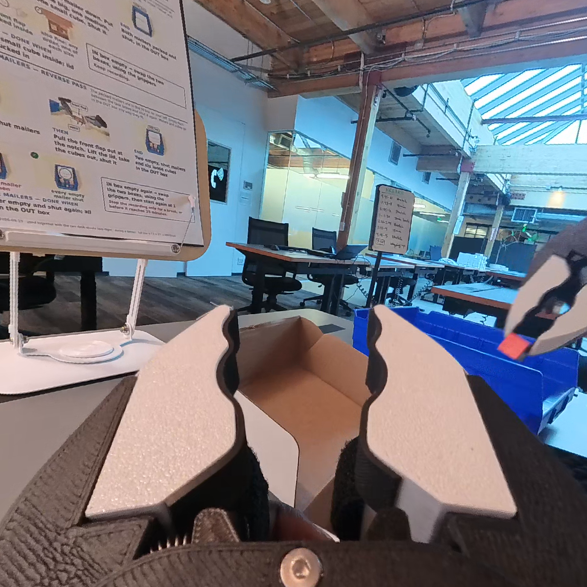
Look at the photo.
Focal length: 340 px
Is the small red cube at (513, 346) nearer to the camera than the white stand at (74, 241), or the other way round? the small red cube
Which would the camera see as farther away: the open mailer box at (293, 372) or the blue bin at (471, 354)? the blue bin
Which one is closer up, the point at (258, 523) or the point at (110, 25)? the point at (258, 523)
In terms of depth, which comes first from the camera: the point at (171, 162) or the point at (60, 235)? the point at (60, 235)
Work out how far the point at (112, 24) is from the camera's viewpoint. Say it as you would aloud. forty-eight centimetres
